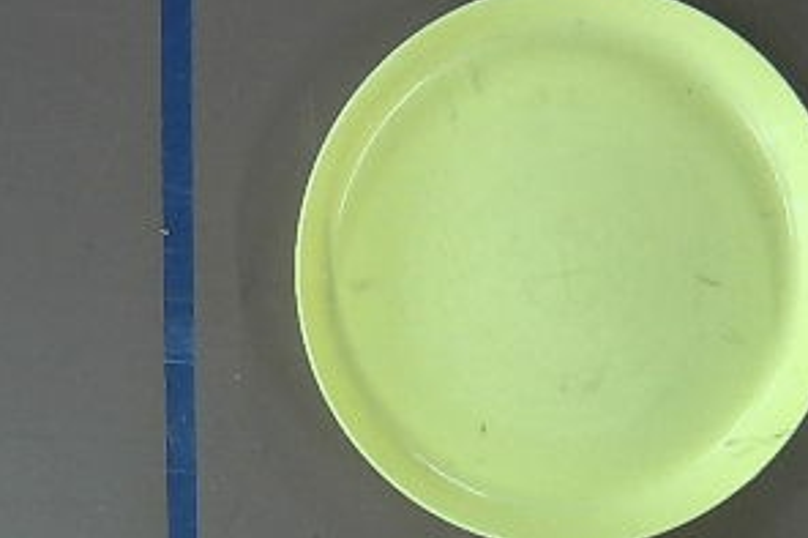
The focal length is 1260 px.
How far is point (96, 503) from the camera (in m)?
0.43
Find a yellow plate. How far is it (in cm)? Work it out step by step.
Pixel: (574, 241)
Edges: (373, 463), (770, 65)
Apparent size = √((770 - 373)² + (463 - 65)²) = 562 px
True size ≈ 18.8 cm
Depth = focal length × true size / apparent size = 1260 × 18.8 / 562 = 42.1 cm
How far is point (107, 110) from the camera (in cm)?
41.7
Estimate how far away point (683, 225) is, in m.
0.43
